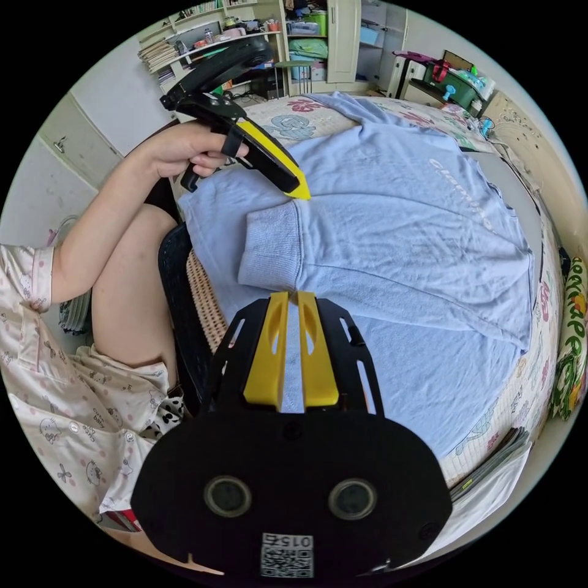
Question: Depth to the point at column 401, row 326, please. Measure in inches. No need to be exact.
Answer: 10

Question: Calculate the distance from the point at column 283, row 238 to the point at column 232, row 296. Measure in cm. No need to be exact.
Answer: 14

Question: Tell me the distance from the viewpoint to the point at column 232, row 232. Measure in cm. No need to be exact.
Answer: 31

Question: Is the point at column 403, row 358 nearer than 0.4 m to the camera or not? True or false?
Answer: true

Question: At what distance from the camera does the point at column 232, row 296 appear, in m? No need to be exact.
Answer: 0.30

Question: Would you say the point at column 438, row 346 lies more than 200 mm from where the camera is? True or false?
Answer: true

